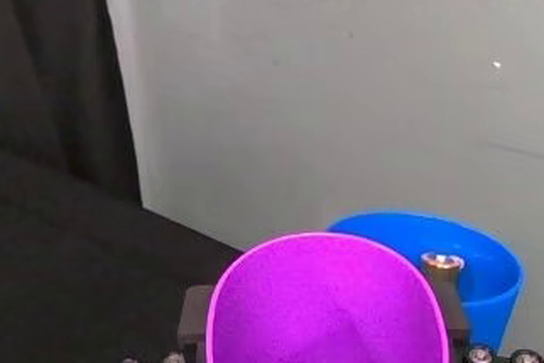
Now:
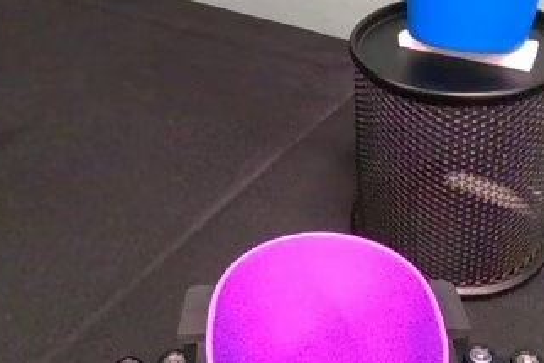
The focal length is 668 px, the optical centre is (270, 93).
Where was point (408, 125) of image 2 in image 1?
out of view
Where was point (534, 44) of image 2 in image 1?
out of view
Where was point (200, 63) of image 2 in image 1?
[141, 314]
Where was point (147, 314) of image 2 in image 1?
out of view
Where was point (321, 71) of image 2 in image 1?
hidden
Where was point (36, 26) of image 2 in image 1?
out of view
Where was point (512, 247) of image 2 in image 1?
out of view
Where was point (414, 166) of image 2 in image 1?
out of view
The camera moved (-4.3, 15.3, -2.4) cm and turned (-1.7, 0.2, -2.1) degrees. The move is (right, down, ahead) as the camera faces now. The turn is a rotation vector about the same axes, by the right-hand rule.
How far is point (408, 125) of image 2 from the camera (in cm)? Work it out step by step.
Same point in image 1: out of view, so can't triangulate
Estimated depth ≈ 23.9 cm
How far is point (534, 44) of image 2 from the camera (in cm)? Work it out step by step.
Same point in image 1: out of view, so can't triangulate
Estimated depth ≈ 24.6 cm
